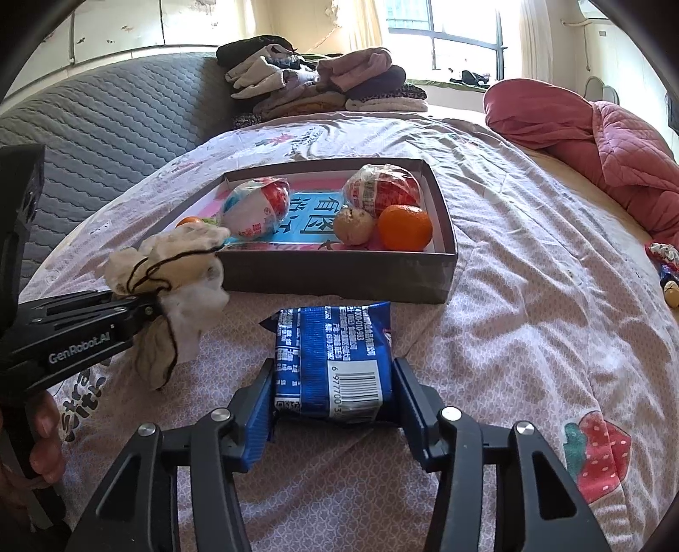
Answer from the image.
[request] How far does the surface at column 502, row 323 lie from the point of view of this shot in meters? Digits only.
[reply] 0.137
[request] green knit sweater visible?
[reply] no
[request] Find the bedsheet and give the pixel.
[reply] column 531, row 323
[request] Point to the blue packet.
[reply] column 333, row 361
